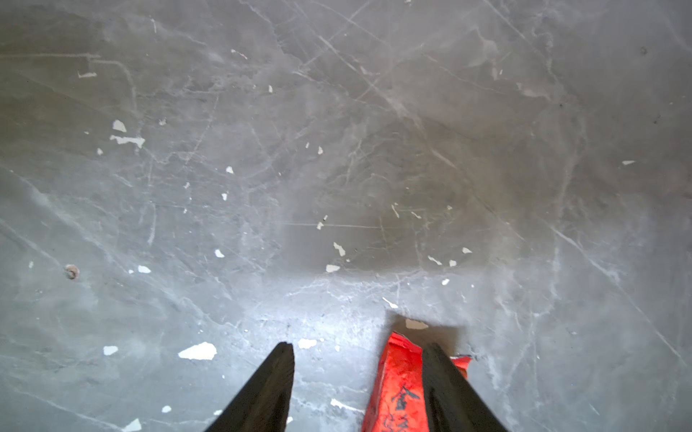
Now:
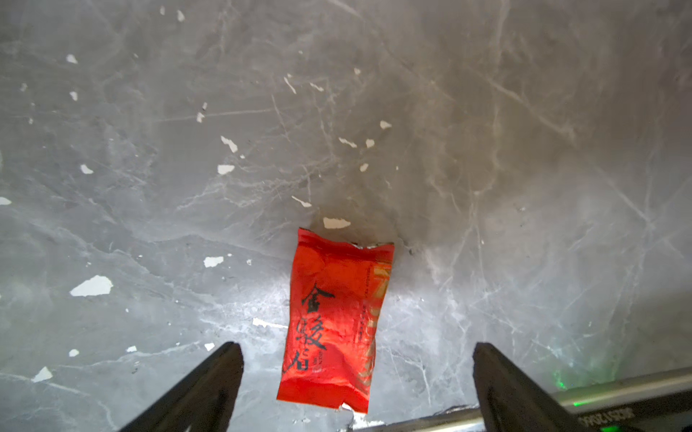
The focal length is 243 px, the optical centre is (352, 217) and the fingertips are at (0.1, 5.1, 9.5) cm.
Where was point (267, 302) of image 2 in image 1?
[346, 386]
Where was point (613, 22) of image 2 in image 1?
[651, 197]
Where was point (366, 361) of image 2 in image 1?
out of view
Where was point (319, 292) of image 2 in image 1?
[407, 392]
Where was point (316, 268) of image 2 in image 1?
[404, 370]
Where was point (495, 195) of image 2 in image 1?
[551, 319]
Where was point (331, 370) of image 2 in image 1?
out of view
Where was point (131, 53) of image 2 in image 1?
[276, 171]
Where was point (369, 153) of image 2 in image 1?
[451, 271]
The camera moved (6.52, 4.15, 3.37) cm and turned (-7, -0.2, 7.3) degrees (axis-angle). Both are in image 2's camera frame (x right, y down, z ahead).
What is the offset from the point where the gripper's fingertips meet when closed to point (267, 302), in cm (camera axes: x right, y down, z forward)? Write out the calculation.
Match in image 1: (346, 386)
Lens distortion: small
With the camera's turn undone = (346, 386) rotated by (7, 0.2, -7.3) degrees = (365, 345)
Parallax in x = 365 - 267 = 98 px
Pixels from centre = 365 - 352 = 13 px
Depth = (focal length * move right - pixels from centre * move ahead) / parallax = (243 * 6.52 - 13 * 3.37) / 98 = (1584.36 - 43.81) / 98 = 1540.55 / 98 = 15.7 cm
Right of the camera ≈ -5.6 cm
Down from the camera ≈ 5.2 cm
From the fingertips = (right, down, depth) - fingertips = (-5.6, 5.2, 15.7) - (0.1, 5.1, 9.5) = (-5.7, 0.1, 6.2) cm
Would the fingertips close on that exact spot? no
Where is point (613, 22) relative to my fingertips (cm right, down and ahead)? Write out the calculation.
Match in image 1: (651, 197)
Lens distortion: small, but non-square pixels can throw off triangulation
Estimated depth ≈ 13.9 cm
Right of the camera ≈ 14.9 cm
Down from the camera ≈ -10.5 cm
From the fingertips = (right, down, depth) - fingertips = (14.9, -10.5, 13.9) - (0.1, 5.1, 9.5) = (14.8, -15.6, 4.4) cm
Would the fingertips close on that exact spot? no
